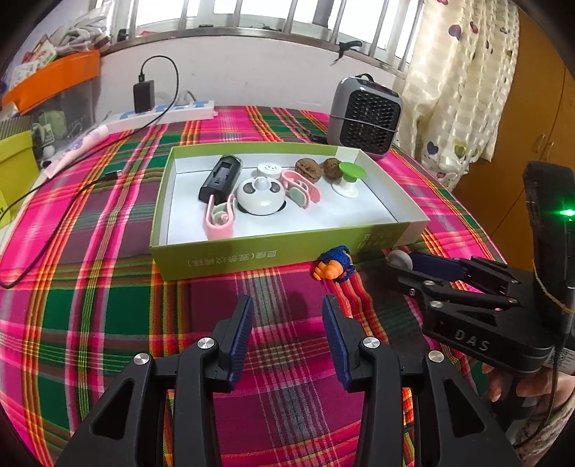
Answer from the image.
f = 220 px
is the camera less than 42 millimeters away from pixel (243,413)
No.

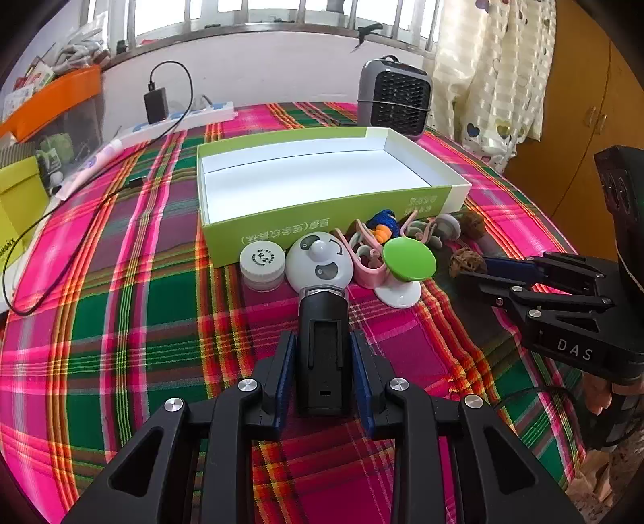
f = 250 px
is the camera less than 60 millimeters away from pixel (249,369)
No.

